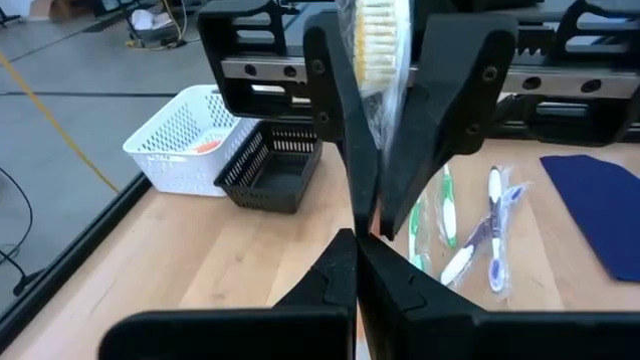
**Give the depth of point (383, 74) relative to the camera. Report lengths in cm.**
10.6 cm.

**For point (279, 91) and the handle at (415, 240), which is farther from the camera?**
That's the handle at (415, 240).

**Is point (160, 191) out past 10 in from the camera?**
Yep.

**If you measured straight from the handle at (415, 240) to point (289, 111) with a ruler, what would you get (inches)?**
I'd say 9.9 in.

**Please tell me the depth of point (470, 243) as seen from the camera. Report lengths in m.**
It's 0.348 m away.

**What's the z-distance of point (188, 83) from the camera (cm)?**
About 294.2 cm.

